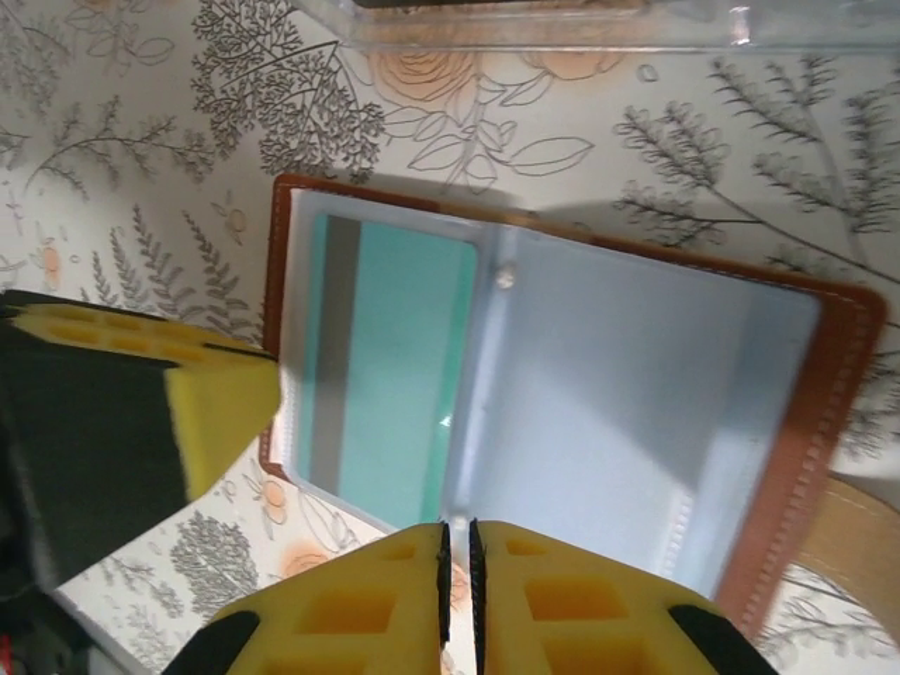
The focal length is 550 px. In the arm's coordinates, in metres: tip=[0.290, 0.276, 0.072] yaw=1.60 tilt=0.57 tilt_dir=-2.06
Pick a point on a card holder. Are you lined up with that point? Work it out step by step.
Card holder: pixel (644, 400)
Spot straight below the gripper: (552, 452)
Gap right in the picture ≈ 0.021 m
Gap up in the picture ≈ 0.016 m
Picture right, in the arm's axes = (cos(yaw), sin(yaw)) = (cos(1.60), sin(1.60)) = (-0.029, 1.000)
Picture up, in the arm's axes = (-sin(yaw), cos(yaw)) = (-1.000, -0.029)
Move = gap right * picture right + gap up * picture up = 0.021 * (-0.029, 1.000) + 0.016 * (-1.000, -0.029) = (-0.017, 0.021) m
New position = tip + move = (0.290, 0.276) + (-0.017, 0.021) = (0.273, 0.297) m
Length of the move = sqrt((-0.017)^2 + 0.021^2) = 0.027 m
Lined up (within 0.02 m)? 0.027 >= 0.02, so no
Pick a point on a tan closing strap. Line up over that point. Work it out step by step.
Tan closing strap: pixel (851, 547)
Spot straight below the gripper: (552, 452)
Gap right in the picture ≈ 0.063 m
Gap up in the picture ≈ -0.014 m
Picture right, in the arm's axes = (cos(yaw), sin(yaw)) = (cos(1.60), sin(1.60)) = (-0.029, 1.000)
Picture up, in the arm's axes = (-sin(yaw), cos(yaw)) = (-1.000, -0.029)
Move = gap right * picture right + gap up * picture up = 0.063 * (-0.029, 1.000) + (-0.014) * (-1.000, -0.029) = (0.012, 0.063) m
New position = tip + move = (0.290, 0.276) + (0.012, 0.063) = (0.302, 0.339) m
Length of the move = sqrt(0.012^2 + 0.063^2) = 0.064 m
Lined up before the move (within 0.02 m)? 0.064 >= 0.02, so no
